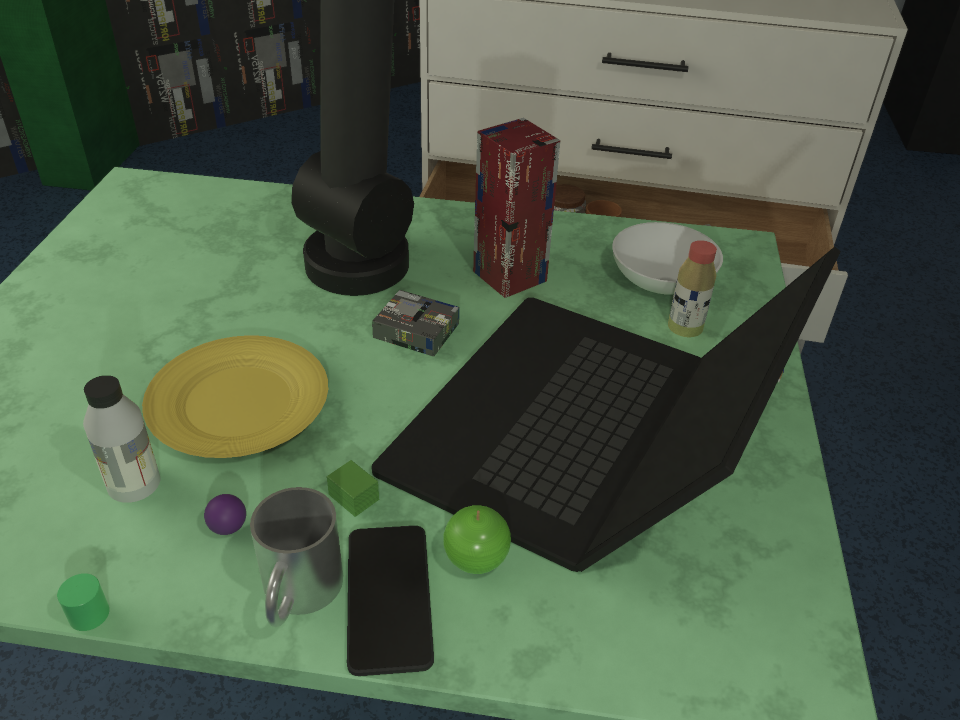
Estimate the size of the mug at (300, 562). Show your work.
Actual span ≈ 10.7 cm
Opposite edges: (287, 488), (309, 612)
Span in pixels = √((309 - 287)² + (612 - 488)²) = 126 px
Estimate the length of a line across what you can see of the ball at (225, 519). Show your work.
Actual span ≈ 3.6 cm
Opposite edges: (225, 494), (225, 534)
Span in pixels = 534 - 494 = 40 px
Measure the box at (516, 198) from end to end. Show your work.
Actual span ≈ 21.5 cm
Opposite edges: (513, 294), (519, 119)
Span in pixels = √((519 - 513)² + (294 - 119)²) = 175 px
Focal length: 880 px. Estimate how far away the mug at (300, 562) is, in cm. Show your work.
Distance = focal length × actual span / span in pixels = 880 × 10.7 / 126 = 74.7 cm
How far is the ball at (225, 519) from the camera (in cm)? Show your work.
Distance = focal length × actual span / span in pixels = 880 × 3.6 / 40 = 79.2 cm
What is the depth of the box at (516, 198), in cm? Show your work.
Distance = focal length × actual span / span in pixels = 880 × 21.5 / 175 = 108.1 cm
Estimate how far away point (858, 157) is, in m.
1.639
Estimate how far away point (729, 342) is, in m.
0.947
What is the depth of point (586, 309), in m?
1.105
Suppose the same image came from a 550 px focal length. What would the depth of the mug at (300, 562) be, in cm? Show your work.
Distance = focal length × actual span / span in pixels = 550 × 10.7 / 126 = 46.7 cm
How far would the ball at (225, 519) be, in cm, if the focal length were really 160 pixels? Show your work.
Distance = focal length × actual span / span in pixels = 160 × 3.6 / 40 = 14.4 cm
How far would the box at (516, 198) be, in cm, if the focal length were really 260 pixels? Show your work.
Distance = focal length × actual span / span in pixels = 260 × 21.5 / 175 = 31.9 cm
